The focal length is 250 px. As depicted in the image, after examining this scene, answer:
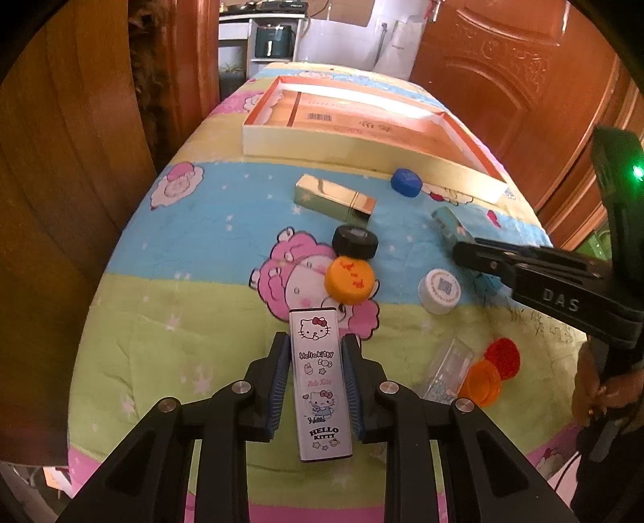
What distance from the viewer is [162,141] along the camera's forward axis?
0.209 m

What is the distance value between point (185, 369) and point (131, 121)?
0.708ft

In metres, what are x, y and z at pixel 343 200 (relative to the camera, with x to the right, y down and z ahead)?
(0.018, -0.054, 0.173)

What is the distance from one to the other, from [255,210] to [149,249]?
85 millimetres

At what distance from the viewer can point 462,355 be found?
121 mm

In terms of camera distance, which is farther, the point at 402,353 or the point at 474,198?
the point at 474,198

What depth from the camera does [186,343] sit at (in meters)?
0.120

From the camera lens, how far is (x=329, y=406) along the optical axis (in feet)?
0.332

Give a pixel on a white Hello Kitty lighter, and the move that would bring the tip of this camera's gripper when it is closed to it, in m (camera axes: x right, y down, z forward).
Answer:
(320, 382), offset (0.001, 0.014, -0.024)

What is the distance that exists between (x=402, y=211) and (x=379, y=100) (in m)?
0.280

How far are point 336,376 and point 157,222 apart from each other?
0.167 m

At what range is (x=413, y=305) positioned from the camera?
15.5 centimetres

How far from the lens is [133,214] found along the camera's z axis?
165mm

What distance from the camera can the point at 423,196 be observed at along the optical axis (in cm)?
21.9

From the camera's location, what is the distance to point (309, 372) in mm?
109

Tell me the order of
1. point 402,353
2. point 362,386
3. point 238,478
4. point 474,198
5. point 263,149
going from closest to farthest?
point 238,478 → point 362,386 → point 402,353 → point 263,149 → point 474,198

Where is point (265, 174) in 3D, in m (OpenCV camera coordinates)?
(-0.046, -0.089, 0.202)

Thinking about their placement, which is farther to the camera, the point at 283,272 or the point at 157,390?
the point at 283,272
